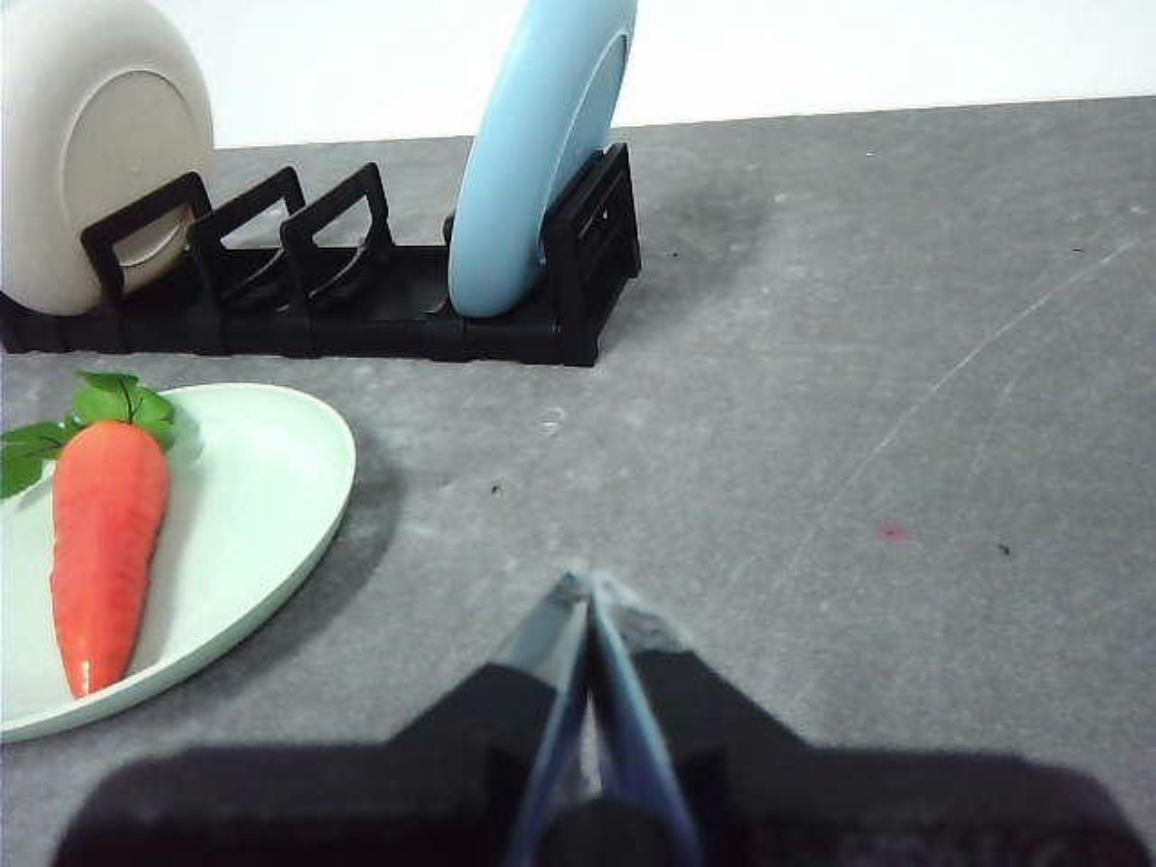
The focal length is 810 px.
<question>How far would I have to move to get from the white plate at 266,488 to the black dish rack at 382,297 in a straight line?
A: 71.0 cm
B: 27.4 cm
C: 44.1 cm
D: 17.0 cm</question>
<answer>D: 17.0 cm</answer>
